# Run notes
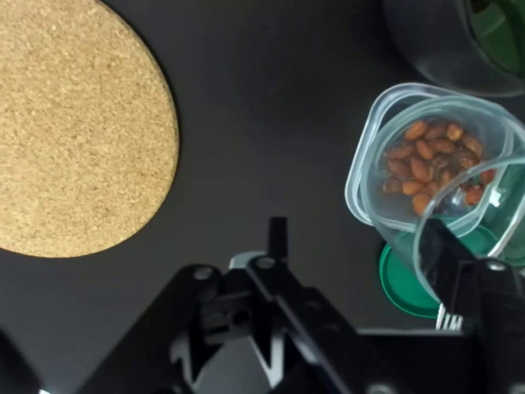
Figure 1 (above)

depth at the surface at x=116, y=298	32 centimeters.
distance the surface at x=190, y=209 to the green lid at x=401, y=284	17 centimeters.
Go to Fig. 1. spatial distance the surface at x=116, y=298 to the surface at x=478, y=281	28 centimeters.
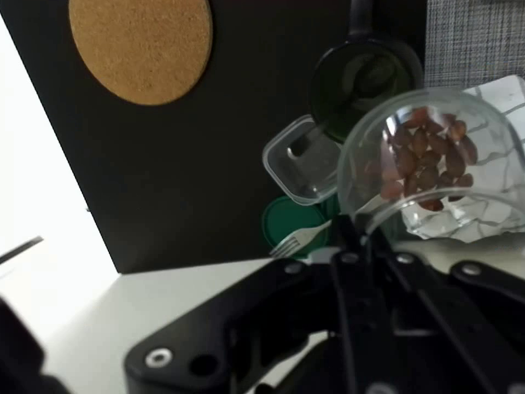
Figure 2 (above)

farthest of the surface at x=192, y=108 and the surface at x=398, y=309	The surface at x=192, y=108.
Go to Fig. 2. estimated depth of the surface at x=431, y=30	39 centimeters.
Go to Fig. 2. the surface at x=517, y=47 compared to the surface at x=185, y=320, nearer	The surface at x=185, y=320.
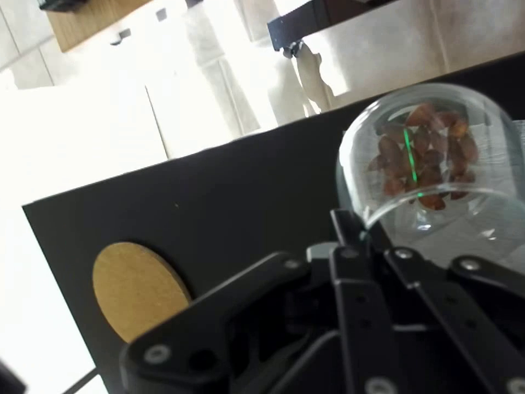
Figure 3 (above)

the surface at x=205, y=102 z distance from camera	131 centimeters.
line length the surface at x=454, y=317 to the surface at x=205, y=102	129 centimeters.
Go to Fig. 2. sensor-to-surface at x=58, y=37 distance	52 centimeters.
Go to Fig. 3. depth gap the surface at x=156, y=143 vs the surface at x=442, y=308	133 centimeters.
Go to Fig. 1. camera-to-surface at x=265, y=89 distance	26 centimeters.
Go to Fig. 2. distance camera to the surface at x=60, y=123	57 centimeters.
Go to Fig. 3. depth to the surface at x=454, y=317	9 centimeters.
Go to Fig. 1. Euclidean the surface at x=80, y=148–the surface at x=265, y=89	13 centimeters.
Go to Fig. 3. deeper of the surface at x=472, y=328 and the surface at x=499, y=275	The surface at x=499, y=275.
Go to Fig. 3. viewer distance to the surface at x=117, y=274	58 centimeters.
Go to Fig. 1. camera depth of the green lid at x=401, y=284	31 centimeters.
